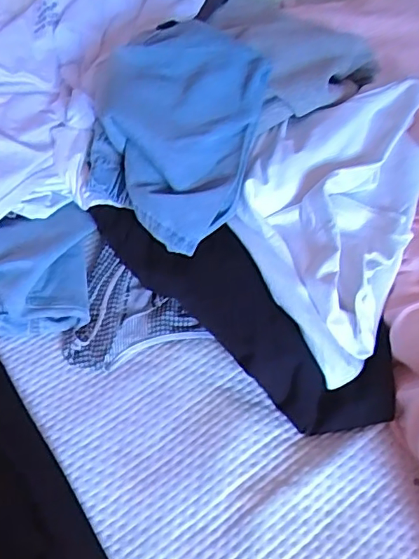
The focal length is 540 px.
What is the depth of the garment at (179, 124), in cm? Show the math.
Endpoints: (190, 20), (190, 256)
Actual size: about 24.7 cm
Size in pixels = 256 - 20 = 236 px
Distance = focal length * actual size / size in pixels = 540 * 24.7 / 236 = 56.5 cm
